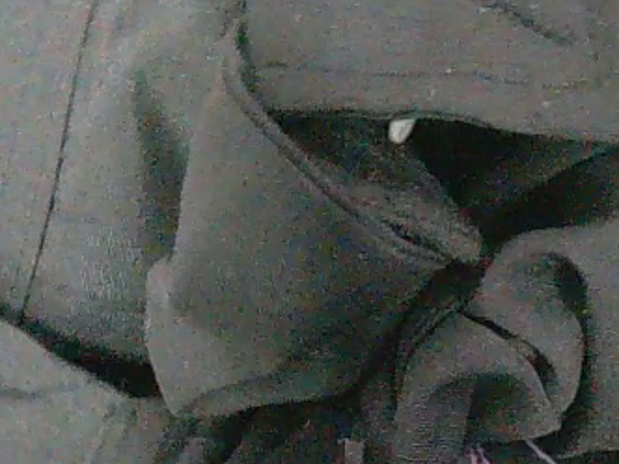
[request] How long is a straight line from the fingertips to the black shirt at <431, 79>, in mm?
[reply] The black shirt at <431, 79> is 76mm away.
